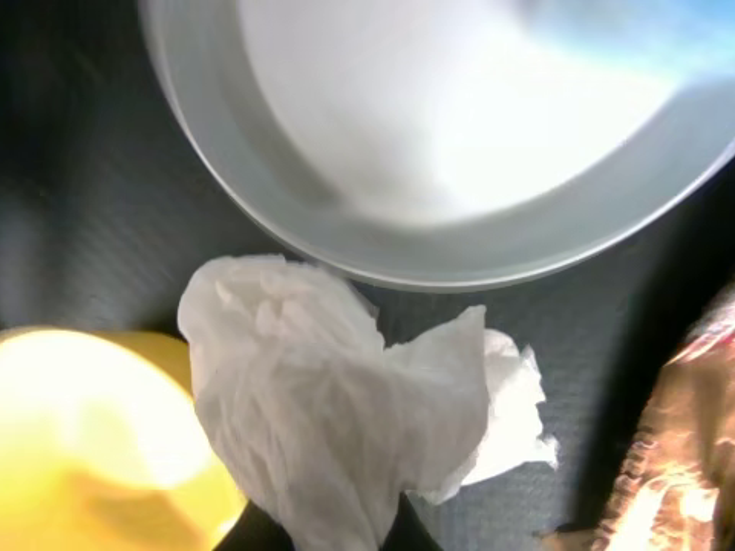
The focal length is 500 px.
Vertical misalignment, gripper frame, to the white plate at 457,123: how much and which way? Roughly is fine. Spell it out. Up: five centimetres.
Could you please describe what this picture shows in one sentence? A gripper at the bottom edge is at a crumpled white tissue on a dark surface, with a round white dish above it, a yellow round object at the left and a shiny gold-brown wrapper at the right.
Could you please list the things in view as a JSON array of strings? ["crumpled white tissue", "round white dish", "yellow round object", "shiny gold-brown wrapper", "black gripper tips", "dark surface"]
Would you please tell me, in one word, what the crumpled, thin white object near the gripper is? Tissue
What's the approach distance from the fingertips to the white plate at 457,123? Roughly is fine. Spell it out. Ten centimetres.
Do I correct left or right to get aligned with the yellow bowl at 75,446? Left.
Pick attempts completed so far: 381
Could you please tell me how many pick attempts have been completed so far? 381 pick attempts
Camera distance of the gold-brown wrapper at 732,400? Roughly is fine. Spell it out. Fourteen centimetres.
